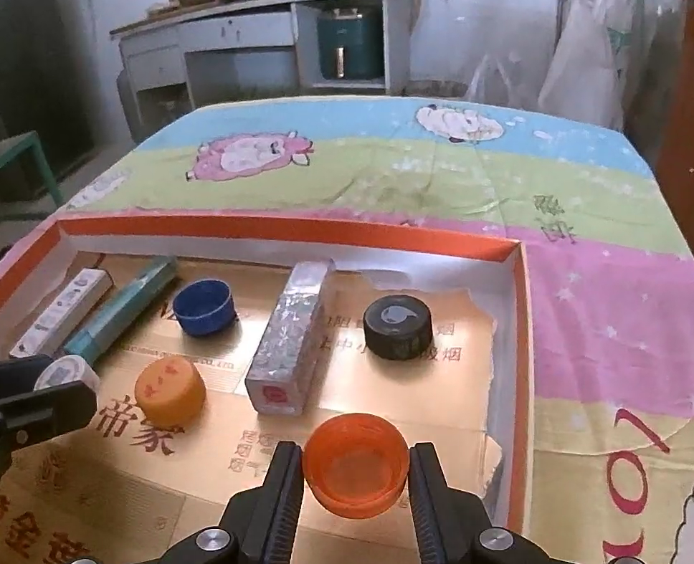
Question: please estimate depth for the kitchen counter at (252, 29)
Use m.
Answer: 1.406 meters

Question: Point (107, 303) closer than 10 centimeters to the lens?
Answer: no

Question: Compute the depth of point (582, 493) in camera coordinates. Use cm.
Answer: 13.3 centimeters

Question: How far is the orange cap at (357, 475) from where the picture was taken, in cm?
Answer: 11.0 centimeters

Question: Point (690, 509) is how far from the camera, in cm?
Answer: 11.7 centimeters

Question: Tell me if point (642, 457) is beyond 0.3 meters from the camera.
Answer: no

